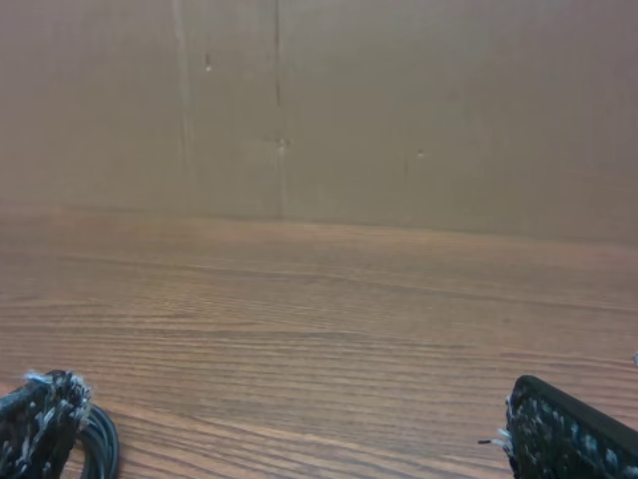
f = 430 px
Compare point x=343, y=417 with point x=68, y=53: which one is closer to the camera? Reply in plain English.
point x=343, y=417
